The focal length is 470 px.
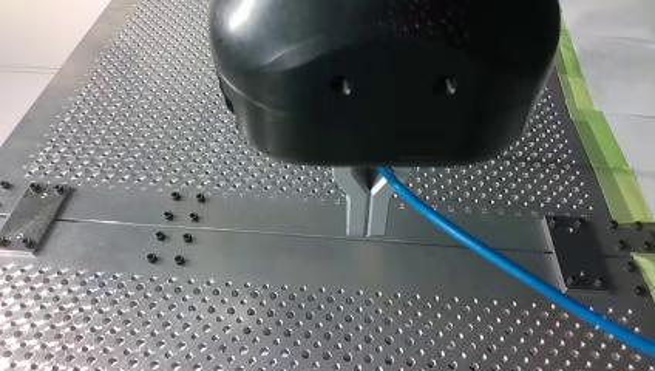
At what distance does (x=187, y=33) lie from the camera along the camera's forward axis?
0.816 m

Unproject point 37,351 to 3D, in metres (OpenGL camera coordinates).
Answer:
(-0.280, -0.144, -0.447)

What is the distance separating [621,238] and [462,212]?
0.183 m

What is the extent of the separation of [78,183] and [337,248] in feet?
1.102

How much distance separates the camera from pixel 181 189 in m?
0.585

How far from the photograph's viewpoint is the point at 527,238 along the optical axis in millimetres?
547

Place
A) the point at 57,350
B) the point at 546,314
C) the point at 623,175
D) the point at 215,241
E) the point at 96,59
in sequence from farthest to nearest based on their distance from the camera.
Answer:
the point at 96,59 > the point at 623,175 > the point at 215,241 > the point at 546,314 > the point at 57,350

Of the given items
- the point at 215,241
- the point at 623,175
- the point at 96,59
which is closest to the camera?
the point at 215,241

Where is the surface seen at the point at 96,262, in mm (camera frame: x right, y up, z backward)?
(-257, -67, -513)

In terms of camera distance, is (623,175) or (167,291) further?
(623,175)

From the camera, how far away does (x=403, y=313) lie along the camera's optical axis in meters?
0.482

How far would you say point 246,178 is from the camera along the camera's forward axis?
0.599 metres

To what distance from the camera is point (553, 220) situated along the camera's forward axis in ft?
1.835

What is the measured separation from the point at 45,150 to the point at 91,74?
0.559 feet

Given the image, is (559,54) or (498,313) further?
(559,54)

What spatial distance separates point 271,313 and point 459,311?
0.636 feet

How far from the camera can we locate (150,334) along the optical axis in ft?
1.510

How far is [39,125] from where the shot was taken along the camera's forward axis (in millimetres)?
654

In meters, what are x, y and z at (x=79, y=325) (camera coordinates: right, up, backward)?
(-0.250, -0.124, -0.465)

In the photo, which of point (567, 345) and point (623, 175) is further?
point (623, 175)

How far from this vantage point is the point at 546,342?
466mm

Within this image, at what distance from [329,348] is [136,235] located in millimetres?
257

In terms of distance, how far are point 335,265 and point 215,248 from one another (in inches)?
5.40
